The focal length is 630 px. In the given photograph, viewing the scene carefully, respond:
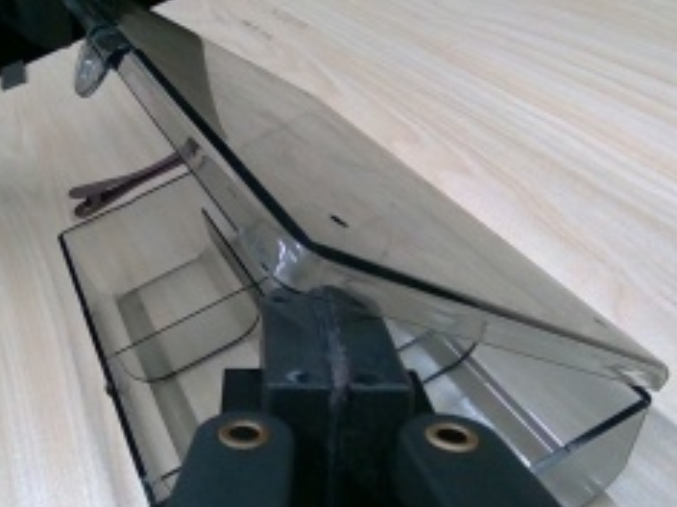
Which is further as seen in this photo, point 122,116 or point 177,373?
point 122,116

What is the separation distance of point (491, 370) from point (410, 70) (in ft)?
0.72

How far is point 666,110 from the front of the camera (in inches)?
12.54

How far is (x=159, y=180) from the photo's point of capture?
1.136ft

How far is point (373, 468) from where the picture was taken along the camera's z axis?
75mm

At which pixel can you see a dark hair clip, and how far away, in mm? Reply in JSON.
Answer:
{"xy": [131, 185], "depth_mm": 346}

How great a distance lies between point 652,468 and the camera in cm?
19.4

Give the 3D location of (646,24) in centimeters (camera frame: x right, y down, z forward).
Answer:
(16.7, -12.6, 37.7)

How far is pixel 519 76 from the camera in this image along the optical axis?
361 millimetres

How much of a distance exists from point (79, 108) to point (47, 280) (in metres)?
0.18

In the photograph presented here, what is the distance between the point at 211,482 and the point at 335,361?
0.081 ft

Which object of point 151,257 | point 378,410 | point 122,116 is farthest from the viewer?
point 122,116

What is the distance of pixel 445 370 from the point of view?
8.96 inches

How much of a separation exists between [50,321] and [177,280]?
0.206ft

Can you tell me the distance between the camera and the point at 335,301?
9.3 centimetres

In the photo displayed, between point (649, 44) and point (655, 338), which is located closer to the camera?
point (655, 338)

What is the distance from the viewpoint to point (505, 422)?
0.21 m

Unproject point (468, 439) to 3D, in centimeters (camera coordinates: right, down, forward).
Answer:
(1.4, 2.0, 7.0)
